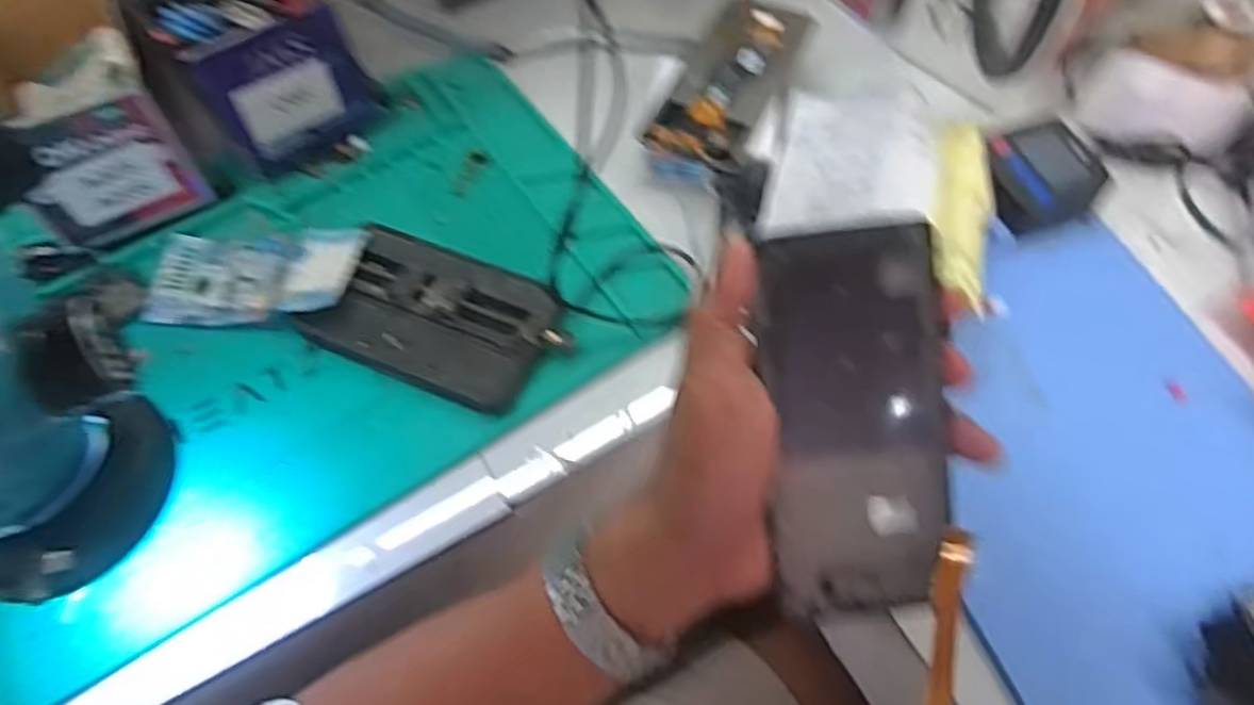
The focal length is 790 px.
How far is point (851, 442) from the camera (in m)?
0.32
